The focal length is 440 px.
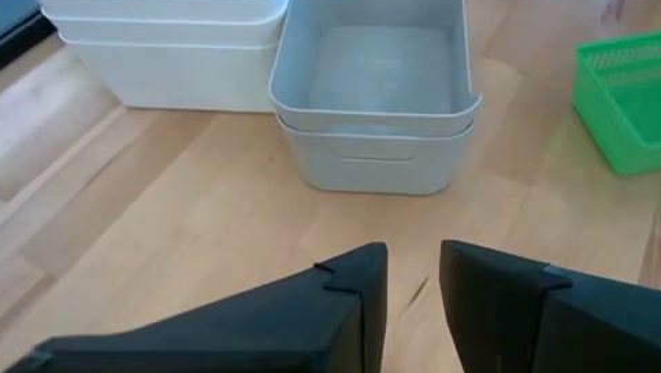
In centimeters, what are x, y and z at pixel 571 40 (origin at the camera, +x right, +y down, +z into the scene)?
(28.1, -17.0, 49.1)

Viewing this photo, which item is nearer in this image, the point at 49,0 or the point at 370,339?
the point at 370,339

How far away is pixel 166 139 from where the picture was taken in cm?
43.4

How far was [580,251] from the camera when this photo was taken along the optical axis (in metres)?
0.348

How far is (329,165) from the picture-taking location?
13.89 inches

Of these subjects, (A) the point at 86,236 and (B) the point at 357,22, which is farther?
(B) the point at 357,22

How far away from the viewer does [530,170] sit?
394 mm

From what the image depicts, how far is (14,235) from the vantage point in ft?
1.254

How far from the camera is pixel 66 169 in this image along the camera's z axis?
0.417m

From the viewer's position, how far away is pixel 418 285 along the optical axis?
1.117 ft

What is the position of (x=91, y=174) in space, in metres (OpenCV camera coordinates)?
(-0.212, -0.010, 0.412)

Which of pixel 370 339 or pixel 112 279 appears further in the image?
pixel 112 279

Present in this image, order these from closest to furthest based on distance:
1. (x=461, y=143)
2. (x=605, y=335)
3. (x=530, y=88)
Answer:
(x=605, y=335)
(x=461, y=143)
(x=530, y=88)

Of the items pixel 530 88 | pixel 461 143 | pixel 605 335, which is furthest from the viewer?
pixel 530 88

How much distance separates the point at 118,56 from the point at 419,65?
28.8 cm

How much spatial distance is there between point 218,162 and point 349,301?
1.223 ft

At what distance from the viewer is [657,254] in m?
0.342

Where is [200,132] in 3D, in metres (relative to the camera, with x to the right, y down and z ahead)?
(-0.123, -0.052, 0.437)

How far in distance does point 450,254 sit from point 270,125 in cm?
36.0

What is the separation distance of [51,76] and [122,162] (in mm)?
156

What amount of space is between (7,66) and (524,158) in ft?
1.788

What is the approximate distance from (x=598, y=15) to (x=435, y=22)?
21.6cm

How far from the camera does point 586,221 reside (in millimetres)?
363
